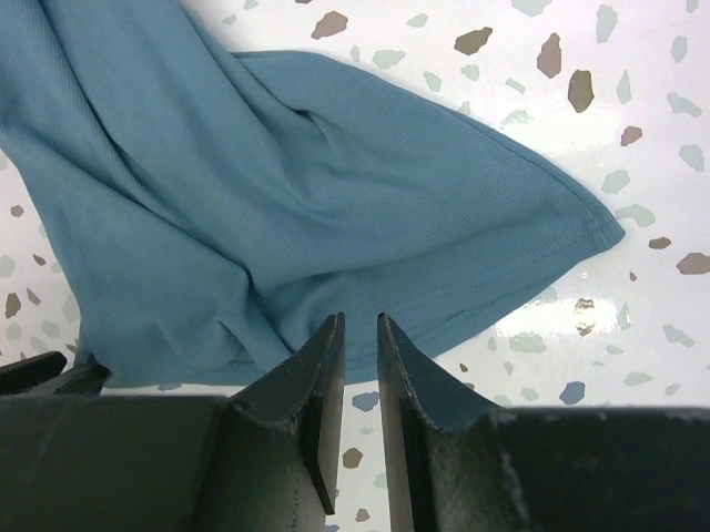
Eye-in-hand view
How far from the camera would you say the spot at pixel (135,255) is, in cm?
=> 25.0 cm
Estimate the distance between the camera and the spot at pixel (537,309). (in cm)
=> 24.4 cm
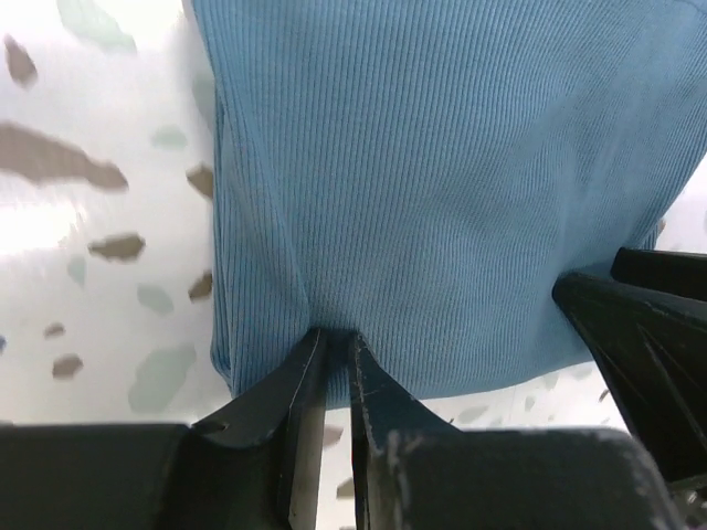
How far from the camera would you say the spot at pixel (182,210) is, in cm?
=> 12.0 cm
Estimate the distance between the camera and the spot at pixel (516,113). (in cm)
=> 13.8 cm
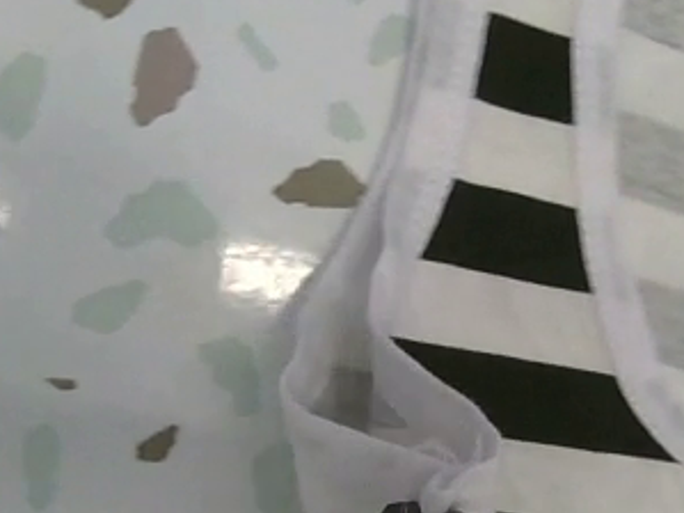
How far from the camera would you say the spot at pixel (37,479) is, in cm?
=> 19.4 cm
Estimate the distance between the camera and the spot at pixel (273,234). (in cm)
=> 20.4 cm
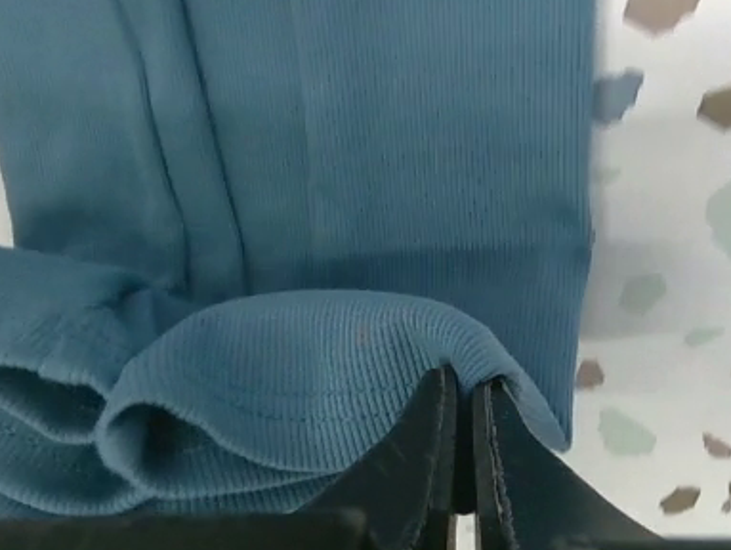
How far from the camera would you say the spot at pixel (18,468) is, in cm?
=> 18.0 cm
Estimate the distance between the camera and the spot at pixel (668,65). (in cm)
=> 18.3 cm
